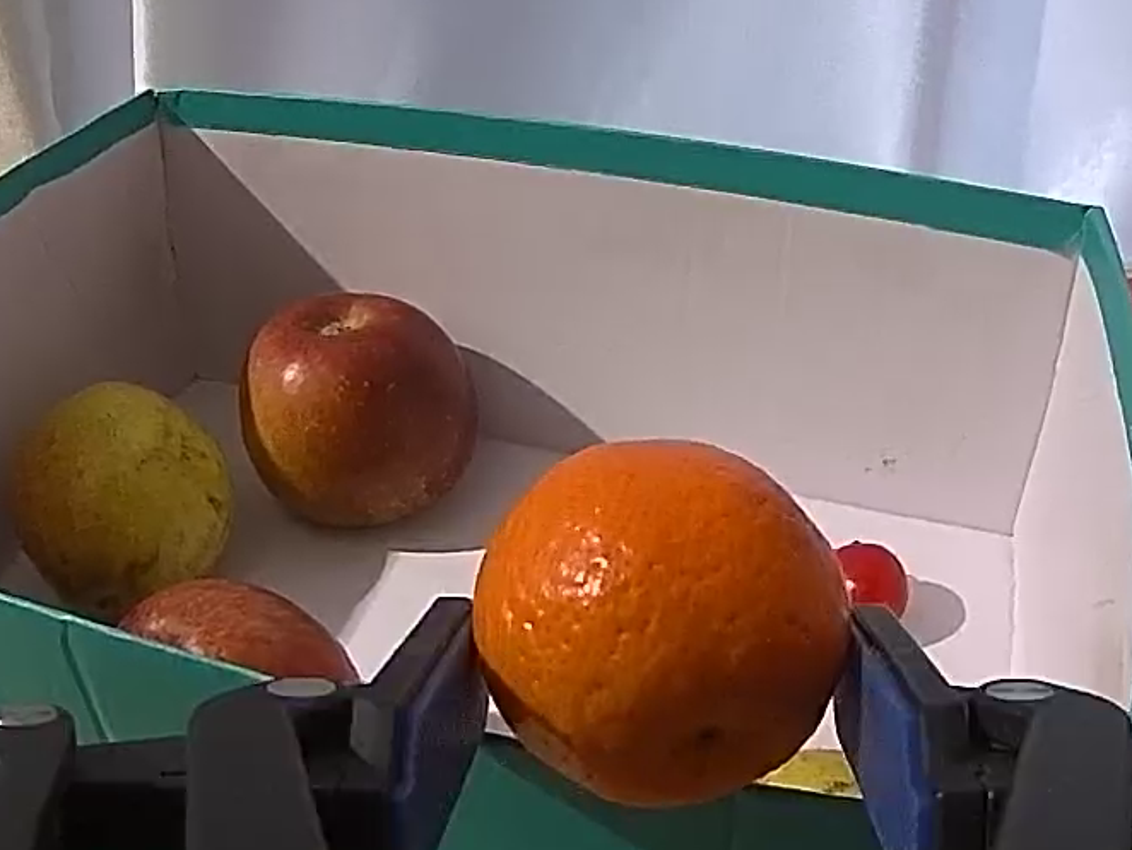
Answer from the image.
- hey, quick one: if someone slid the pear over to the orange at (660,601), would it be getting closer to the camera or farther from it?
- closer
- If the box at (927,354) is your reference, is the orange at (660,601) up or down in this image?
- down
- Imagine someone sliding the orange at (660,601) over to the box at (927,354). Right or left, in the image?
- right
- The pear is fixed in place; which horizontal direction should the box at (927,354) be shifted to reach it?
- left
